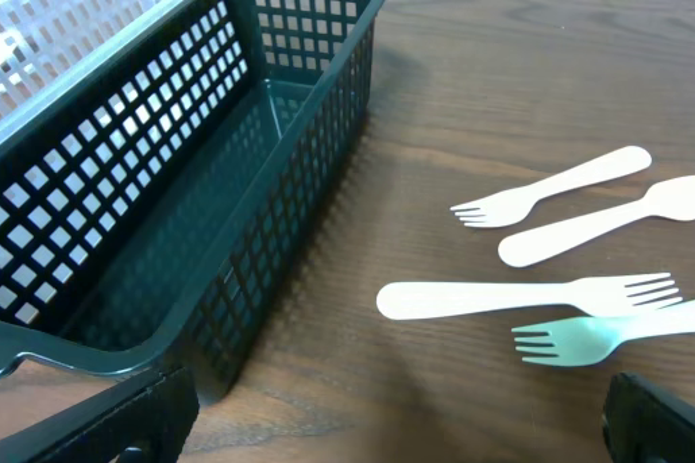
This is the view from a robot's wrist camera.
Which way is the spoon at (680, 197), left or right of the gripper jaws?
Right, that's it.
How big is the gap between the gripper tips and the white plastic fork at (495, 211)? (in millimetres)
208 mm, roughly.
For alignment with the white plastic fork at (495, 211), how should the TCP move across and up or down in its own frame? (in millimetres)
The gripper should go 63 mm right and 30 mm down.
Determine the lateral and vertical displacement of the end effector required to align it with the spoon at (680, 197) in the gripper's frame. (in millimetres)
In the gripper's own frame, pointing the fingers straight at the spoon at (680, 197) calls for a shift of 190 mm right and 24 mm down.
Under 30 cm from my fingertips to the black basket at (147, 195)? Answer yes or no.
yes
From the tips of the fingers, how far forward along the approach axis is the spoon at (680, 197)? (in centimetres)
About 20.8 cm along the axis.
